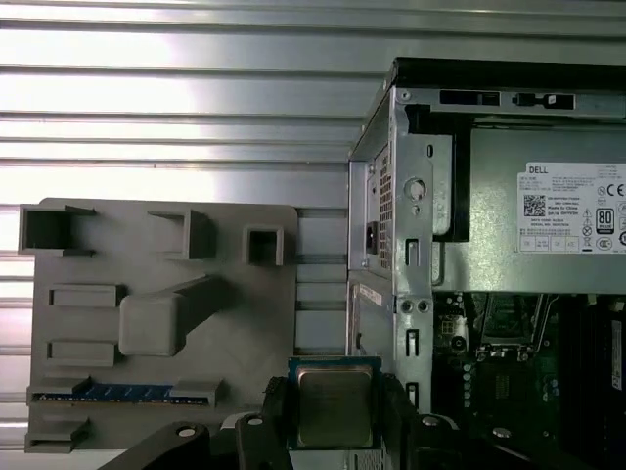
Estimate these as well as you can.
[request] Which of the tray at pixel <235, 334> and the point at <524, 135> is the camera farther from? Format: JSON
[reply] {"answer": "tray at pixel <235, 334>"}
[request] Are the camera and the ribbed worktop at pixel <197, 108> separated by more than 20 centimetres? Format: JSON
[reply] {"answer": true}
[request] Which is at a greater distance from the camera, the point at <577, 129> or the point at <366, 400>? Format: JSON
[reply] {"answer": "point at <577, 129>"}
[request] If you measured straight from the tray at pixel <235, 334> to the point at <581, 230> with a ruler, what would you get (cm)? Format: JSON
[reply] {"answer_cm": 25.3}
